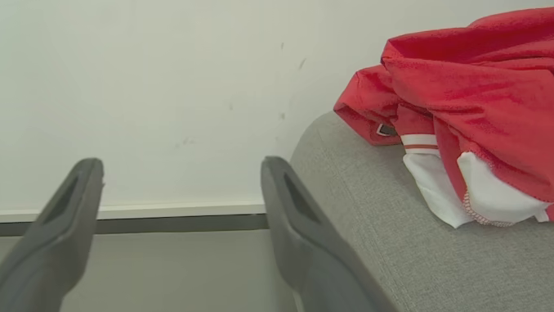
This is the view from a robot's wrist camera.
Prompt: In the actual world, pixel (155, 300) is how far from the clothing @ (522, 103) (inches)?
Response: My estimate is 23.0 inches.

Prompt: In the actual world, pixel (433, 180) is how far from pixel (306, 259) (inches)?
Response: My estimate is 11.6 inches.

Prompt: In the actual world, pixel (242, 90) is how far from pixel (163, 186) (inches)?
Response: My estimate is 9.5 inches.

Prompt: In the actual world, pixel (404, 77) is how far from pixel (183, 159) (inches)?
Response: My estimate is 18.4 inches.

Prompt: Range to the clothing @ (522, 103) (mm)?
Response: 309 millimeters, roughly.

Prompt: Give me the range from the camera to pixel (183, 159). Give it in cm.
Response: It's 71.8 centimeters away.

